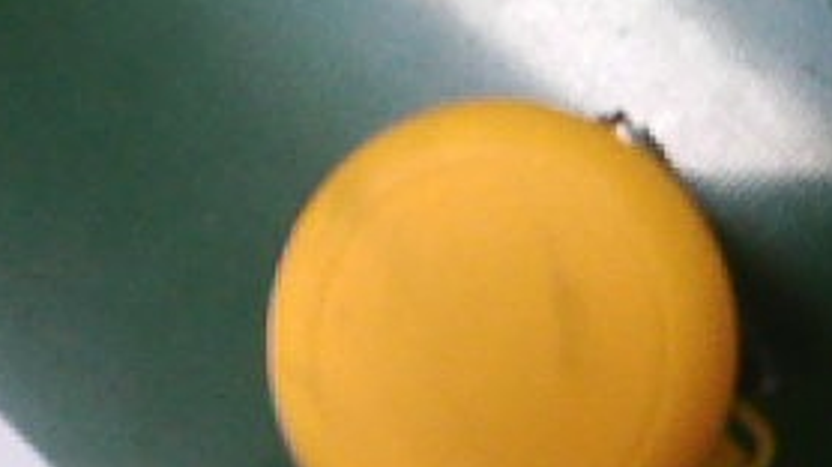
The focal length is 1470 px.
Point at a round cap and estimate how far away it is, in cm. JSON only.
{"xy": [498, 342], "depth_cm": 12.7}
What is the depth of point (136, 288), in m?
0.199
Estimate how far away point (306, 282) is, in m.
0.133
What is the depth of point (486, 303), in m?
0.127
